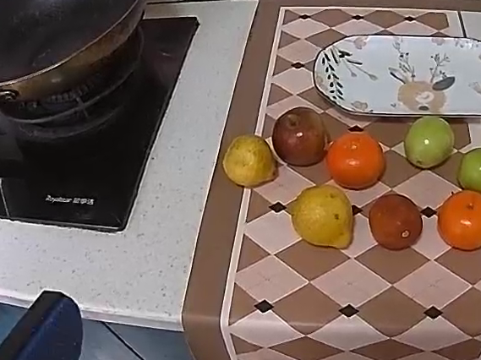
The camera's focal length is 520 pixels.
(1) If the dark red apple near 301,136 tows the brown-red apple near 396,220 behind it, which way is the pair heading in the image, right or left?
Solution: Left.
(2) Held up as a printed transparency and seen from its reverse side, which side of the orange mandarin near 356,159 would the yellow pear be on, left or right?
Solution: Right.
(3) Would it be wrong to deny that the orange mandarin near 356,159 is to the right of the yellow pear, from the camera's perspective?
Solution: Yes.
